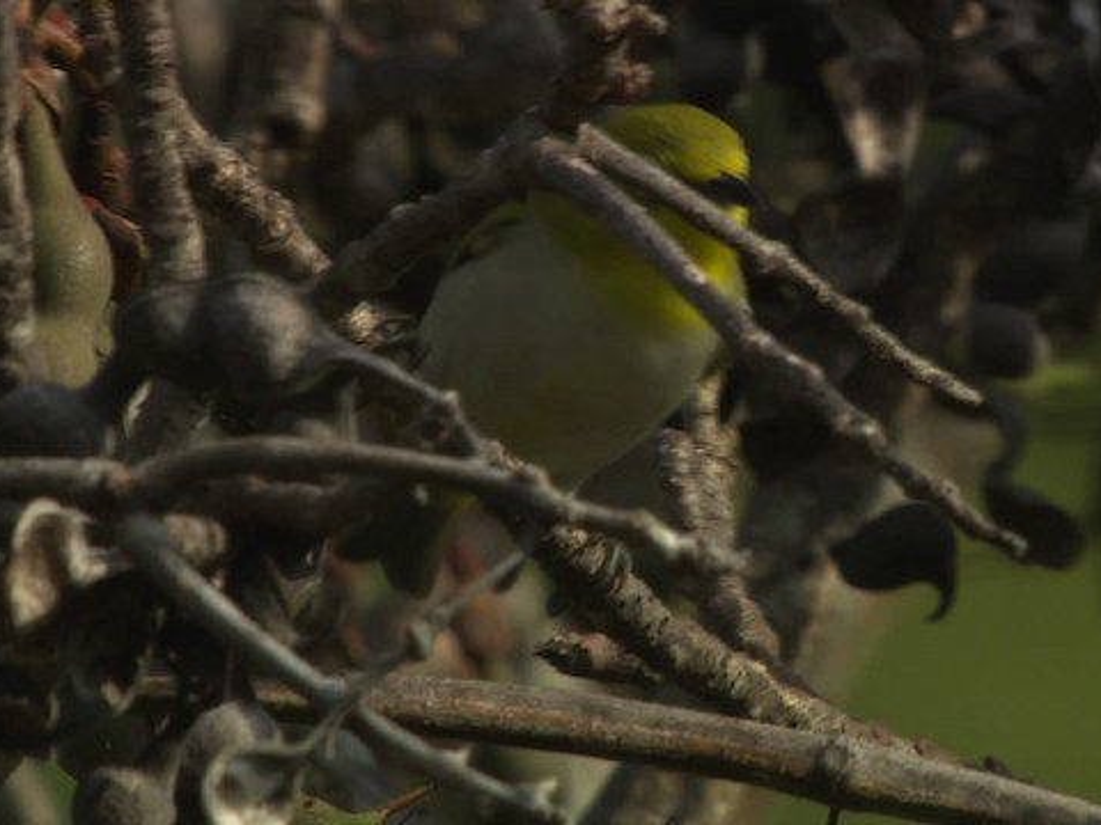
Depth of the dark seed pod @ (x=902, y=553) from the viewer? In millimetres, please. No need to be exact. Leave out the unit. -> 764
What's the range from the camera to the small bird @ (x=576, y=324)? In millimetres, please. No need to be exact. Leave out the unit. -> 862
Give me the range from the camera to pixel (x=946, y=457). In millimetres, please. No need to be exact. Leave out the unit. -> 958
What distance is pixel (x=72, y=690) from the camera at? In millimetres, please. No need to be exact. Leave out the unit. -> 544
I'd like to know the distance between the small bird @ (x=576, y=324) and the dark seed pod @ (x=902, y=553). In millimetres, please. No need to be exact. Leave out the unit. -> 122
How far does the camera sit from pixel (x=67, y=706)? In millimetres, please. No need to be exact. Leave out the unit. -> 546
Give the depth of pixel (x=299, y=386) relative to the camera. In millimetres, please. No need to be exact. Leave out the unit. -> 540
